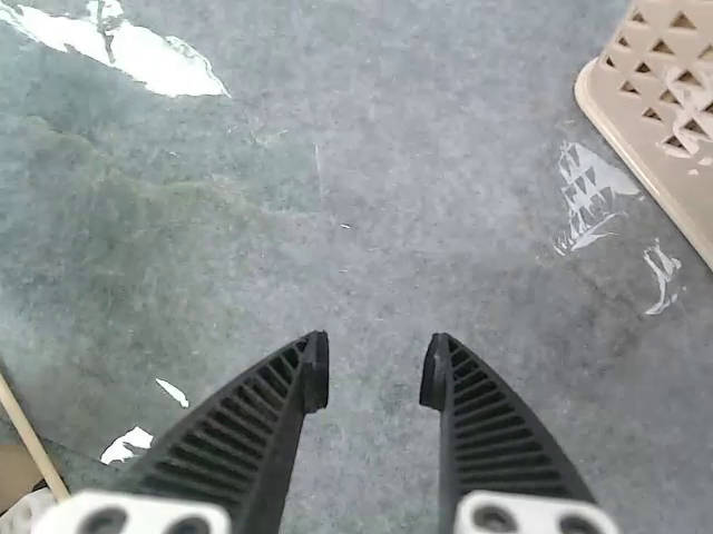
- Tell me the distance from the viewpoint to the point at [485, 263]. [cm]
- 25.3 centimeters.
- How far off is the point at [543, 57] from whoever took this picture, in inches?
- 10.6 inches.
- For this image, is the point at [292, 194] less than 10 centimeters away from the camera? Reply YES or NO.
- NO.
